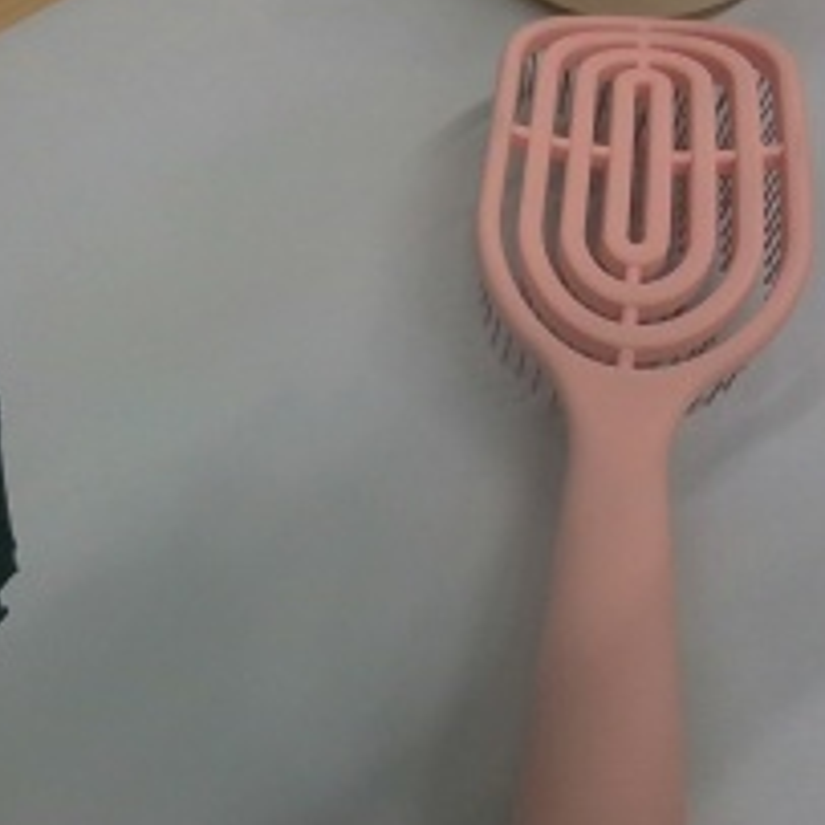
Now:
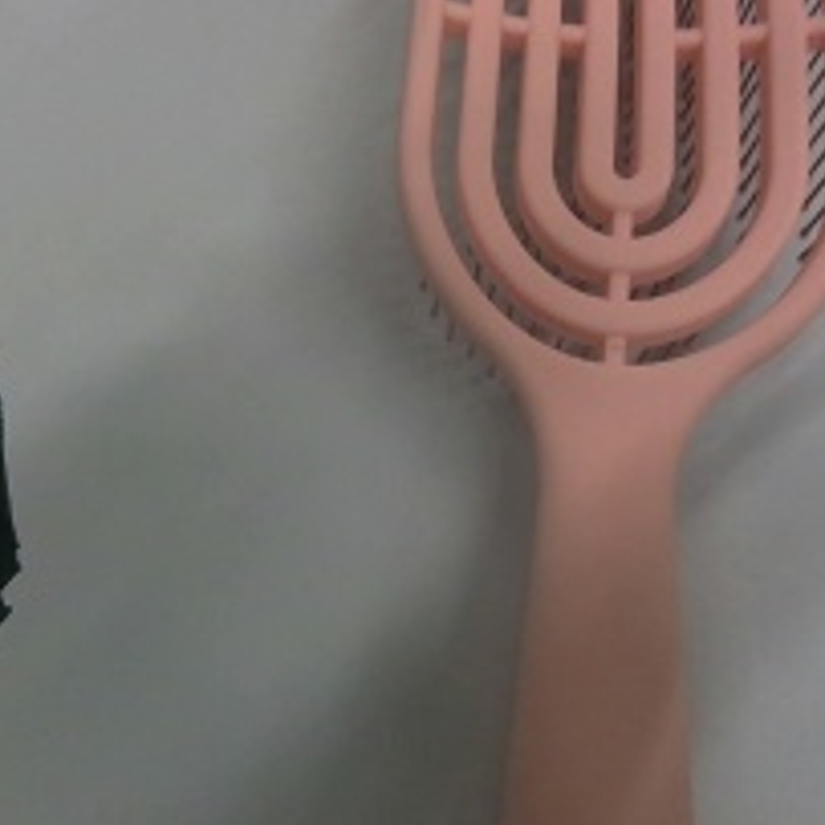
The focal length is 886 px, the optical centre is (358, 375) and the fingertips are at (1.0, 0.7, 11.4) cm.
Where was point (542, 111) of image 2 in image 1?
[578, 200]
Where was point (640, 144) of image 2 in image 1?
[646, 224]
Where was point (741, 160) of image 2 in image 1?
[720, 233]
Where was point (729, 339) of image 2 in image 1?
[709, 351]
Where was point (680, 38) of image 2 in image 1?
[676, 158]
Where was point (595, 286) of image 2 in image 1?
[612, 316]
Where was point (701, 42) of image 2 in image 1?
[690, 160]
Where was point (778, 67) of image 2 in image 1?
[743, 178]
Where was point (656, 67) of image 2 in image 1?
[658, 174]
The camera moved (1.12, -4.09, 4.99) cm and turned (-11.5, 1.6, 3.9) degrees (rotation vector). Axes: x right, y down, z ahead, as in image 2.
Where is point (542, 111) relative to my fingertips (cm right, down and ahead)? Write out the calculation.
In image 1: (578, 200)
Lens distortion: small
With the camera's turn undone = (578, 200) rotated by (11.5, -1.6, -3.9) degrees = (546, -8)
Shift in y = -8 - 111 = -119 px
Pixels from centre = -8 - 375 = -383 px
Depth = (focal length * move down - pixels from centre * move ahead) / shift = (886 * (-4.09) - (-383) * 4.99) / (-119) = (-3623.74 - (-1911.17)) / (-119) = -1712.57 / (-119) = 14.4 cm
Right of the camera = (x - centre x) * depth / focal length = (542 - 358) * 14.4 / 886 = 3.0 cm
Down from the camera = (y - centre y) * depth / focal length = (111 - 375) * 14.4 / 886 = -4.3 cm
Offset = (right, down, depth) - fingertips = (3.0, -4.3, 14.4) - (1.0, 0.7, 11.4) = (2.0, -5.0, 3.0) cm
Would the fingertips close on that exact spot? no
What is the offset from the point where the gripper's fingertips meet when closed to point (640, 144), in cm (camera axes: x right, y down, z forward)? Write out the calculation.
In image 1: (646, 224)
Lens distortion: small
With the camera's turn undone = (646, 224) rotated by (11.5, -1.6, -3.9) degrees = (617, 14)
Shift in y = 14 - 144 = -130 px
Pixels from centre = 14 - 375 = -361 px
Depth = (focal length * move down - pixels from centre * move ahead) / shift = (886 * (-4.09) - (-361) * 4.99) / (-130) = (-3623.74 - (-1801.39)) / (-130) = -1822.35 / (-130) = 14.0 cm
Right of the camera = (x - centre x) * depth / focal length = (640 - 358) * 14.0 / 886 = 4.5 cm
Down from the camera = (y - centre y) * depth / focal length = (144 - 375) * 14.0 / 886 = -3.7 cm
Offset = (right, down, depth) - fingertips = (4.5, -3.7, 14.0) - (1.0, 0.7, 11.4) = (3.5, -4.4, 2.6) cm
Would the fingertips close on that exact spot? no
